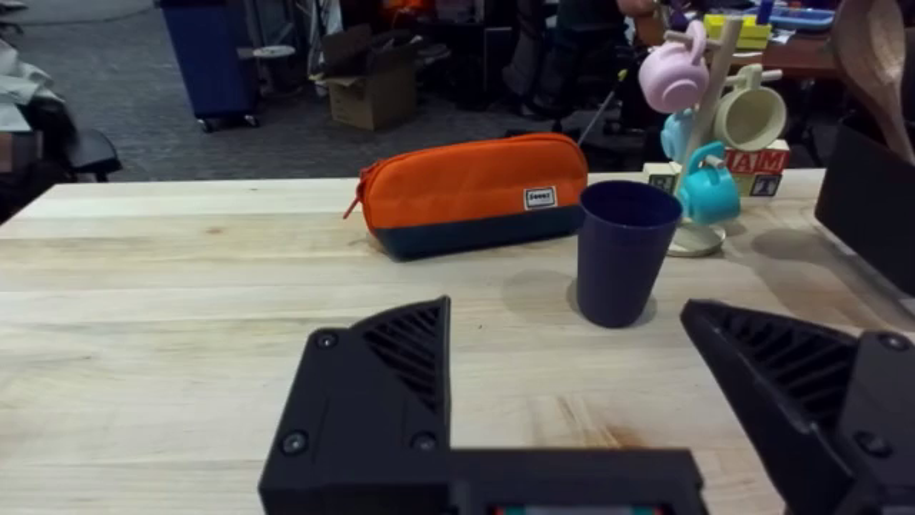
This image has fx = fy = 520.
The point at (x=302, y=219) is 0.000 m above the work surface.
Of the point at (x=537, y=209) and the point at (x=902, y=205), the point at (x=537, y=209) is lower.
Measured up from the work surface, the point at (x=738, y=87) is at 0.150 m.
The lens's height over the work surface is 0.296 m.
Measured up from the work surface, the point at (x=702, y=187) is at 0.077 m.
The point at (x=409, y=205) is 0.054 m above the work surface.
